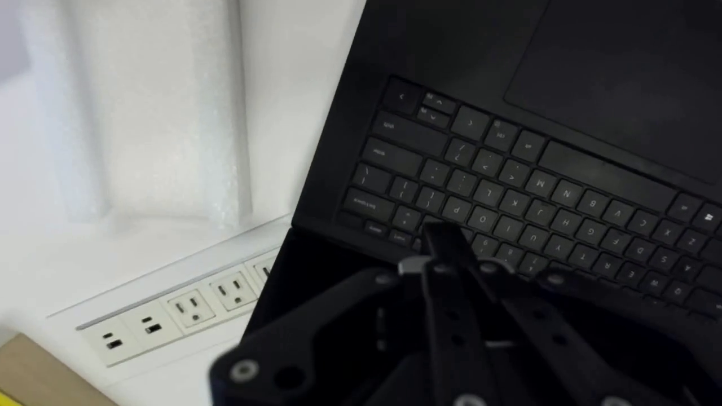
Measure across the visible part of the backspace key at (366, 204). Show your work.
True span ≈ 3.2 cm
Edges: (346, 197), (391, 213)
Apparent span = √((391 - 346)² + (213 - 197)²) = 48 px
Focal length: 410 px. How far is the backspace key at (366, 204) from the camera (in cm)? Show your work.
Depth = focal length · true span / apparent span = 410 · 3.2 / 48 = 27.3 cm
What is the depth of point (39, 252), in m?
0.309
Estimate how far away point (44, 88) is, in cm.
24.6
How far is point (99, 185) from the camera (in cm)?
27.2
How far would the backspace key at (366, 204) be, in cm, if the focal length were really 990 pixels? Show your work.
Depth = focal length · true span / apparent span = 990 · 3.2 / 48 = 66.0 cm
